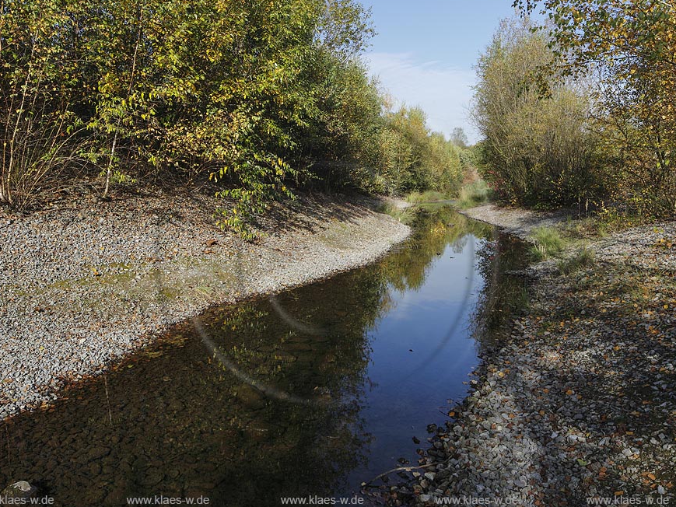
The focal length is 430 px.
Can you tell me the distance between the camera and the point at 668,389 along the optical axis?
8159 mm

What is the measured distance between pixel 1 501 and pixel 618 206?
3391 centimetres

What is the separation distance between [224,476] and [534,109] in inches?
1635

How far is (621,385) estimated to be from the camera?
28.7 feet

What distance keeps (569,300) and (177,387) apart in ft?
41.8

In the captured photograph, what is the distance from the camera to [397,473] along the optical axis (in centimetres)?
715

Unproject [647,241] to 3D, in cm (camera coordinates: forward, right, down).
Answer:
(1902, 1338, -52)

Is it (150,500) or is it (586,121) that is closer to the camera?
(150,500)

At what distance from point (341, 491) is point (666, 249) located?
1663cm

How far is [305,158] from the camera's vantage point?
3141cm

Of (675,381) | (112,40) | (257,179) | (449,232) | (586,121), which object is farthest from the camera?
(449,232)

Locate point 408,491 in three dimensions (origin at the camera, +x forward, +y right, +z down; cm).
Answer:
(665, 107, 368)

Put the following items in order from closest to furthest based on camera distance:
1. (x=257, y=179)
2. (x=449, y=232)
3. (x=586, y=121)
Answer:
(x=257, y=179), (x=586, y=121), (x=449, y=232)

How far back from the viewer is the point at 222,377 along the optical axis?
10.2 meters

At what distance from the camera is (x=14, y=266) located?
1279cm

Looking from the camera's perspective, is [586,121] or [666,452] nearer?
[666,452]

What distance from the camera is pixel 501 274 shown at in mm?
21476

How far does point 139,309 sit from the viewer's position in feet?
42.9

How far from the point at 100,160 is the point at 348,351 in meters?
14.8

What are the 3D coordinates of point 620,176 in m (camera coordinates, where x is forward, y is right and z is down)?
(24.53, 15.77, -4.29)

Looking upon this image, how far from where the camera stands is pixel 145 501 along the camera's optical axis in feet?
20.5

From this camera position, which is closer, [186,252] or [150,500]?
[150,500]

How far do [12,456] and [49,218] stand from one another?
11.1 m
